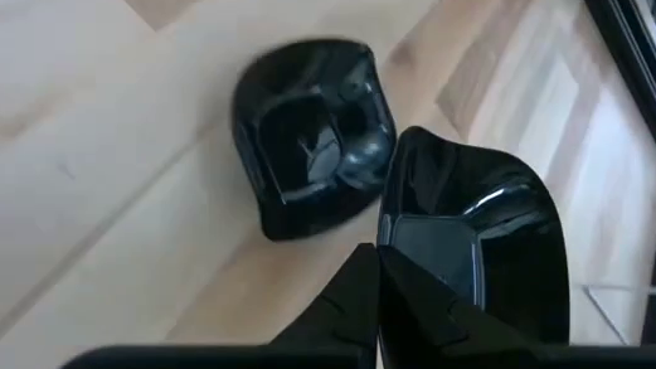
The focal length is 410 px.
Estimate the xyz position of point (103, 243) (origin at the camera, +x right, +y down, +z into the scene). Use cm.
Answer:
(-8.5, 2.2, 15.6)

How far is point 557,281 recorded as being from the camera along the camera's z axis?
15.4 cm

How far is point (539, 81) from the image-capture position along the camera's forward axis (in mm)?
361

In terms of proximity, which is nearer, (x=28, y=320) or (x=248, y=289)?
(x=28, y=320)

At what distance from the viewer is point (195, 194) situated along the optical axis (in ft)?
0.583

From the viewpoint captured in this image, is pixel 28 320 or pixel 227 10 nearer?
pixel 28 320

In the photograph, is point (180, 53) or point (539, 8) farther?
point (539, 8)

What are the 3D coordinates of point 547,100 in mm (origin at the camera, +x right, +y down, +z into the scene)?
(197, -76, 364)

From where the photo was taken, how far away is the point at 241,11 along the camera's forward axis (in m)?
0.202

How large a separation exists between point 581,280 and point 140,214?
0.366m

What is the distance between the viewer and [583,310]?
35.4 cm

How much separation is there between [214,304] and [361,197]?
8.1 cm

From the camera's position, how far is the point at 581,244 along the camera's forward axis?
1.202ft

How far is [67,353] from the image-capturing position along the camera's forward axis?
0.476ft

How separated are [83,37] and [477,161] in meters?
0.158

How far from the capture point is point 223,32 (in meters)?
0.195

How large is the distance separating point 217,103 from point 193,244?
0.211 feet

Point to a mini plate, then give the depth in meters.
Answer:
(476, 246), 0.140 meters
